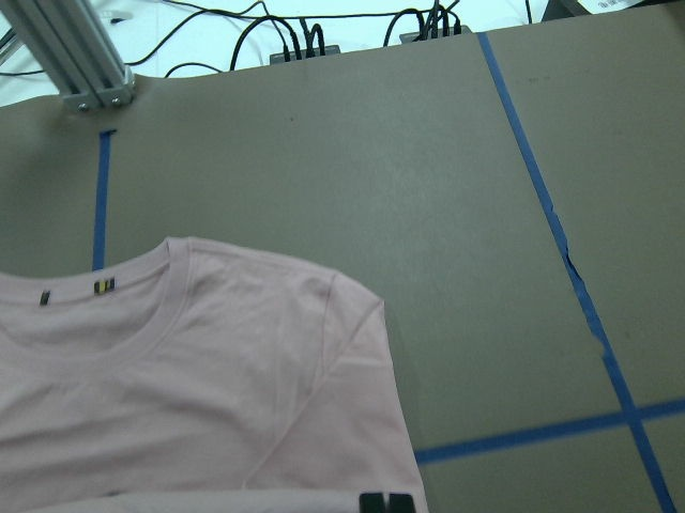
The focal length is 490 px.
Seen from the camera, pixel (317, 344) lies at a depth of 15.4 inches.
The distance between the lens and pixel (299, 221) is 17.4 inches.
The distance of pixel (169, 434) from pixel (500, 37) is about 19.6 inches.
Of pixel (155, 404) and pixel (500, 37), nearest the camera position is pixel (155, 404).
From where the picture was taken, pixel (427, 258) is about 16.6 inches away.
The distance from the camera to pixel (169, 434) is 14.4 inches.
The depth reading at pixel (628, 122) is 18.7 inches.
